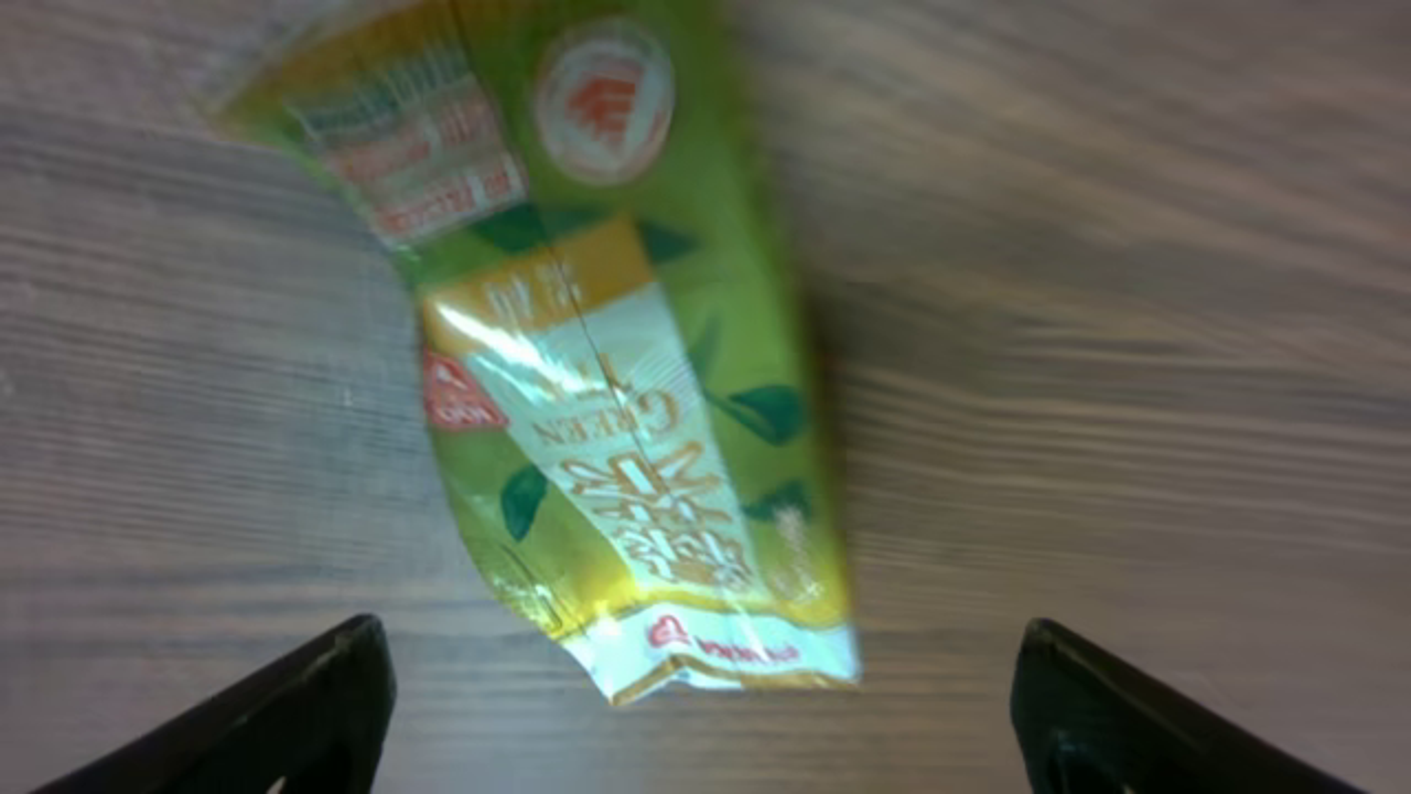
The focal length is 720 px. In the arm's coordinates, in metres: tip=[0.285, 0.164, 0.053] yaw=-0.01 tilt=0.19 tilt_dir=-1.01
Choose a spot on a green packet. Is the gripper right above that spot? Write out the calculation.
Green packet: pixel (521, 129)
Where the gripper would land: (669, 401)
Offset right in the picture: about -0.021 m
Offset up in the picture: about 0.057 m
Picture right, in the arm's axes = (cos(yaw), sin(yaw)) = (cos(-0.01), sin(-0.01)) = (1.000, -0.010)
Picture up, in the arm's axes = (-sin(yaw), cos(yaw)) = (0.010, 1.000)
Move = offset right * picture right + offset up * picture up = -0.021 * (1.000, -0.010) + 0.057 * (0.010, 1.000) = (-0.020, 0.057) m
Goal = tip + move = (0.285, 0.164) + (-0.020, 0.057) = (0.265, 0.221) m
Length of the move = sqrt((-0.020)^2 + 0.057^2) = 0.060 m
Lined up (within 0.02 m)? 0.060 >= 0.02, so no
